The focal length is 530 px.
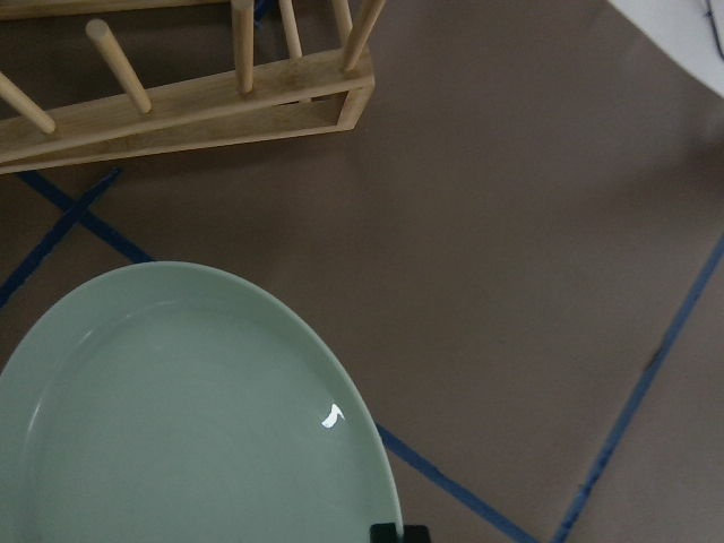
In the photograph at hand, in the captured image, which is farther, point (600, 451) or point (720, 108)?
point (720, 108)

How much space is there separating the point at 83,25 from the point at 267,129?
141 millimetres

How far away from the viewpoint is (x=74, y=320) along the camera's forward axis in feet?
0.687

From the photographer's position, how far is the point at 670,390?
1.336 ft

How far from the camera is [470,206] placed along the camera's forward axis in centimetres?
38.9

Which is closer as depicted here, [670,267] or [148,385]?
[148,385]

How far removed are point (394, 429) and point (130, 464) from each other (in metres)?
0.196

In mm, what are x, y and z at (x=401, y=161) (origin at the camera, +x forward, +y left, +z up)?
(382, -28, 82)

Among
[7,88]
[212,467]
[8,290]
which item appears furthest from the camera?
[8,290]

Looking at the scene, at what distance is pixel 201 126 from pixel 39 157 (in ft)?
0.327

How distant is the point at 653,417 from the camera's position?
0.402 metres

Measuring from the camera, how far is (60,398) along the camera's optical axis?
0.216 meters

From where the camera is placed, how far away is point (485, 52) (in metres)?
0.400

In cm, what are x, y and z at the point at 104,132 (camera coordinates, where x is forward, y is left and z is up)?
(29.1, 14.3, 7.8)

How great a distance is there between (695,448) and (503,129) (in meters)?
0.288

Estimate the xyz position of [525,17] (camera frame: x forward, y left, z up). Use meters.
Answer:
(0.409, -0.127, 0.200)

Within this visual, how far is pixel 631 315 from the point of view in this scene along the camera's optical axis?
0.407 metres

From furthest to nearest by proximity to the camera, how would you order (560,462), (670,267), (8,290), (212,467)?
(670,267) > (560,462) > (8,290) > (212,467)

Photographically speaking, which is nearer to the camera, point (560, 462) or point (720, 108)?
point (560, 462)

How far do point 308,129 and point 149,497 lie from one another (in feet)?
0.798

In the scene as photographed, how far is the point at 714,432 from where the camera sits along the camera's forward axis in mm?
411

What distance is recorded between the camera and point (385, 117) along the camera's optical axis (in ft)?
1.253

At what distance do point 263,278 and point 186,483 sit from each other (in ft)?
0.567
